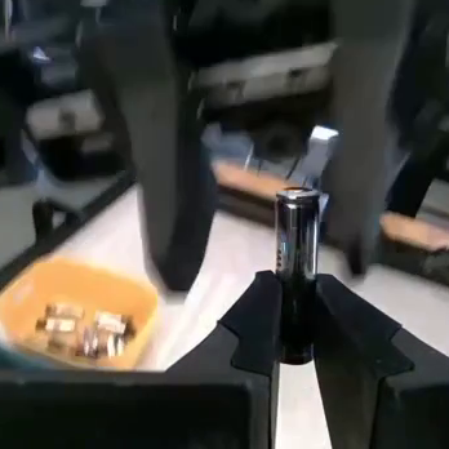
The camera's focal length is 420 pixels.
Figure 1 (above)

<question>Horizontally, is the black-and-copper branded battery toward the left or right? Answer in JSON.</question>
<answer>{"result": "right"}</answer>
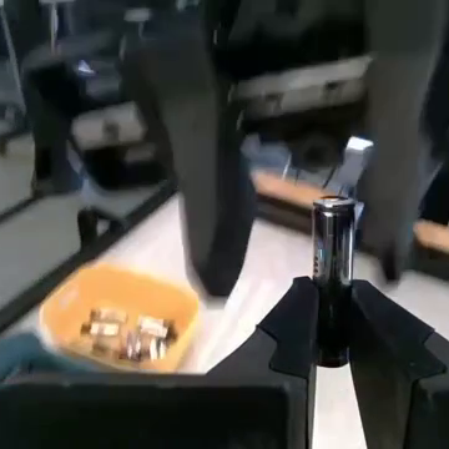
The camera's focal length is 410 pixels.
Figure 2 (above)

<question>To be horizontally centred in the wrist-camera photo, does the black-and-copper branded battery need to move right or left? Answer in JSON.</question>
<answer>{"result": "left"}</answer>
